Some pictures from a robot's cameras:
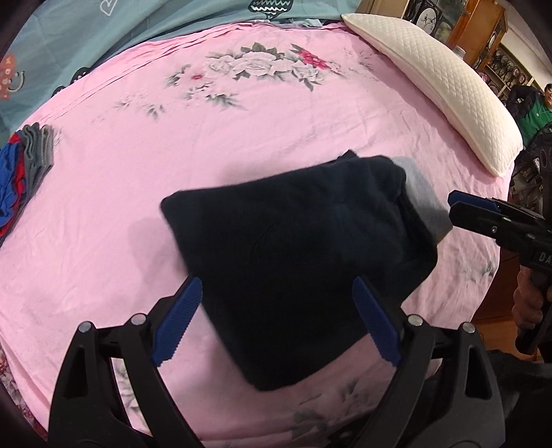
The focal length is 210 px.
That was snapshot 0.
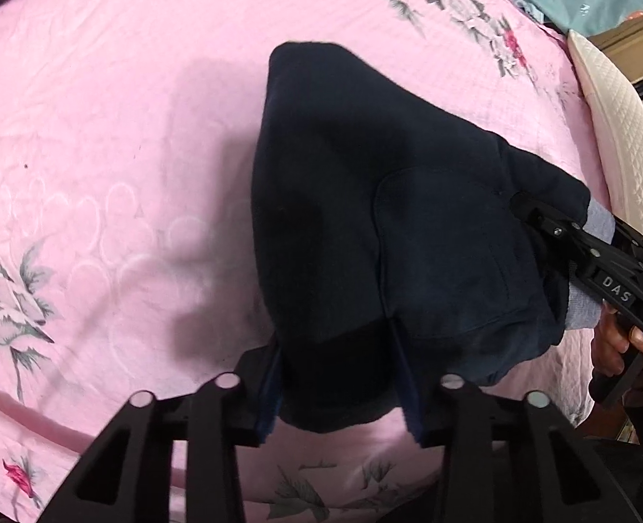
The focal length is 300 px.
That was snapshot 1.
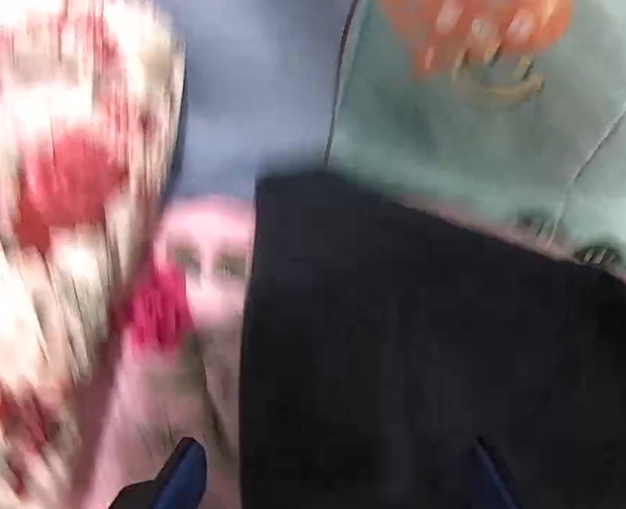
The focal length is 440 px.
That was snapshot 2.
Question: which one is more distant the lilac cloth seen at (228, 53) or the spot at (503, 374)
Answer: The lilac cloth seen at (228, 53) is farther.

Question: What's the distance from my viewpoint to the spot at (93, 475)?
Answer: Its depth is about 7.8 in.

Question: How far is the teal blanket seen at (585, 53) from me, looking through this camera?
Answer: I'd say 11.5 in.

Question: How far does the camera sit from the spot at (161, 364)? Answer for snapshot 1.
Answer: The camera is 4.8 in from the spot at (161, 364).

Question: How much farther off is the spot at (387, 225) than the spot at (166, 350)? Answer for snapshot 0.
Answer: About 3.9 in further away.

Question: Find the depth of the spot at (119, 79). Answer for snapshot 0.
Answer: 10.1 in.

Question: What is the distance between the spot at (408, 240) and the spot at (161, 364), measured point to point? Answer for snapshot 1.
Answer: 5.1 in or so.

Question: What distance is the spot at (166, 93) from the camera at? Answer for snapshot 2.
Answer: Roughly 9.6 in from the viewpoint.

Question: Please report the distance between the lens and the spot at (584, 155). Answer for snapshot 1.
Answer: Estimated at 14.3 in.

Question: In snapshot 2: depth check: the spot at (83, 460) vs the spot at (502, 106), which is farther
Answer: Probably the spot at (502, 106).

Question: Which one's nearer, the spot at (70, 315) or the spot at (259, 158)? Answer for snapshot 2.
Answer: The spot at (70, 315), by the look of it.

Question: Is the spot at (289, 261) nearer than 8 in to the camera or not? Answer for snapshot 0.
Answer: Yep

